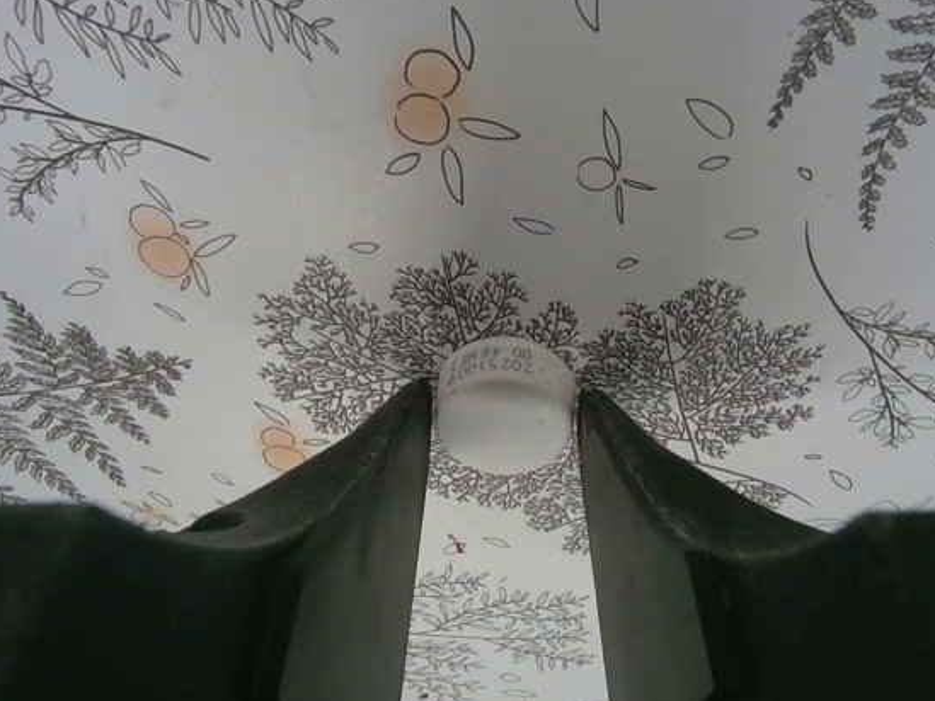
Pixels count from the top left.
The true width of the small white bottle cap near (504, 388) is 28mm.
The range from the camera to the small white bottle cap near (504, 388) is 135mm.
